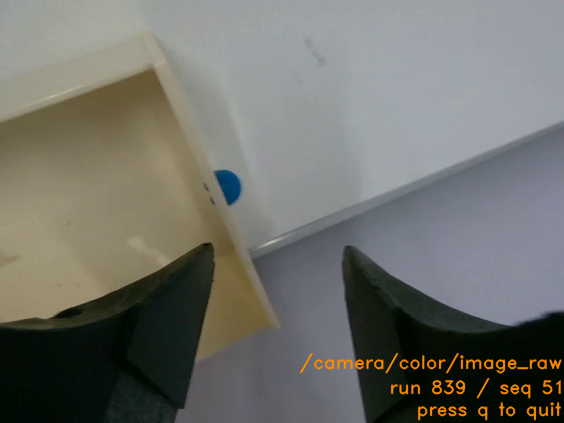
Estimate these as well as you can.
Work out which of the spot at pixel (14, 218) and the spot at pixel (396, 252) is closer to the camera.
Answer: The spot at pixel (14, 218).
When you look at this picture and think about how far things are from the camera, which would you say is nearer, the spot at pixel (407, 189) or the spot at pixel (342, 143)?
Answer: The spot at pixel (342, 143).
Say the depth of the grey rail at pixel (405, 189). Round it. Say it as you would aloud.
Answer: Twenty-eight centimetres.
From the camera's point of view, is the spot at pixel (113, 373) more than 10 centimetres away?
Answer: No.
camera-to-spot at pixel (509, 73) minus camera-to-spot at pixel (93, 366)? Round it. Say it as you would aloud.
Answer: Nineteen centimetres.
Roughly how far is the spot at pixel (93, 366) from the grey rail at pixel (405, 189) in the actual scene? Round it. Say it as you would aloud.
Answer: Twenty-six centimetres.
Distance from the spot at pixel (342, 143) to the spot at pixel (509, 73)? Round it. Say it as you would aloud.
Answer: Fourteen centimetres.
